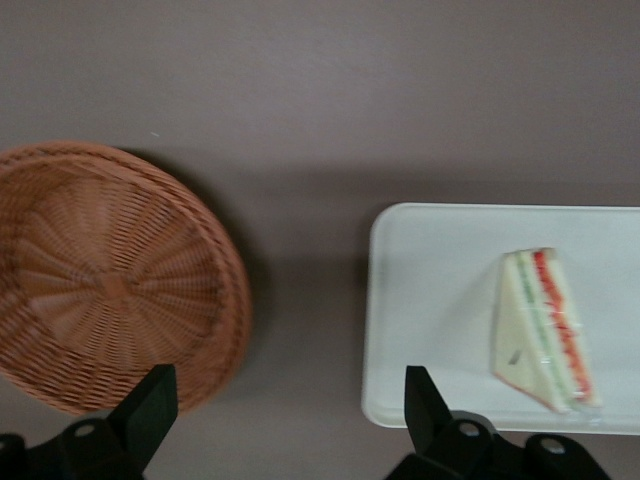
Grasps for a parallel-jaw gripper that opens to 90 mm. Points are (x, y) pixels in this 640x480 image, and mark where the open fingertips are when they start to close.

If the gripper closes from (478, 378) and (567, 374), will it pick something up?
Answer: No

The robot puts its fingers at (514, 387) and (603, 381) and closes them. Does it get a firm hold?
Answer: Yes

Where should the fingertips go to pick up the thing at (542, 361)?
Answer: [[510, 393], [607, 382]]

